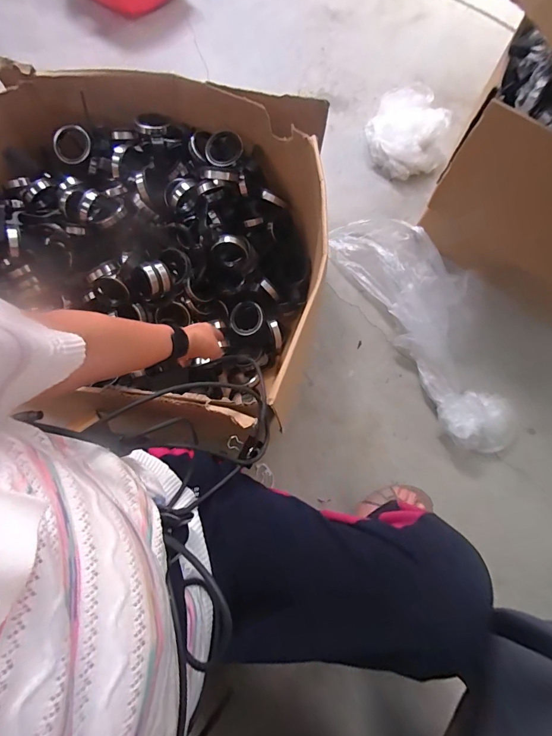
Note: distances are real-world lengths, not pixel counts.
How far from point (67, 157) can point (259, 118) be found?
15.19 inches

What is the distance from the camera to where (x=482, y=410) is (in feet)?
2.44

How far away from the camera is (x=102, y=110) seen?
24.42 inches

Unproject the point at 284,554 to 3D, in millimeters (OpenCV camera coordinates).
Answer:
(4, 160, 365)

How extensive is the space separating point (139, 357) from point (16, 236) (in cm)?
42.0

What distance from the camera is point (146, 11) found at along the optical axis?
1134 mm

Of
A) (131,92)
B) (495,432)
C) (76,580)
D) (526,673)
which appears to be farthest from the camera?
(495,432)

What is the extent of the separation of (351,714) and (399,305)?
2.209ft

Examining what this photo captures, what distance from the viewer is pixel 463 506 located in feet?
2.49

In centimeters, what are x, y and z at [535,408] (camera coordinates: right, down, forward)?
(50.0, 6.2, 79.8)

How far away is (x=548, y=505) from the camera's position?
0.74 m

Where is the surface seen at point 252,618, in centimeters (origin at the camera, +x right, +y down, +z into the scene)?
(-2.6, 21.6, 36.8)

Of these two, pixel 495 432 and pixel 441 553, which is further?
pixel 495 432

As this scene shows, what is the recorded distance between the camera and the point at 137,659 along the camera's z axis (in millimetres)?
196

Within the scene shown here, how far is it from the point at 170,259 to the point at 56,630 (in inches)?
24.36

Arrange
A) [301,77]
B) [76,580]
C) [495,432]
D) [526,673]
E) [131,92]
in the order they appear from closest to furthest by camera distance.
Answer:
[76,580] < [526,673] < [131,92] < [495,432] < [301,77]

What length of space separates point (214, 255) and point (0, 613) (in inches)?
24.82

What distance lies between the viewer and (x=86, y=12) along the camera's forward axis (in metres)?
1.02

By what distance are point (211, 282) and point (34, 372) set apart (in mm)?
533

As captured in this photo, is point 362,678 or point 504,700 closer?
point 504,700

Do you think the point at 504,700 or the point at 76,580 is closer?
the point at 76,580

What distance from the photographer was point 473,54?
1.10 m

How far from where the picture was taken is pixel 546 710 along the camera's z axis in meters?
0.31
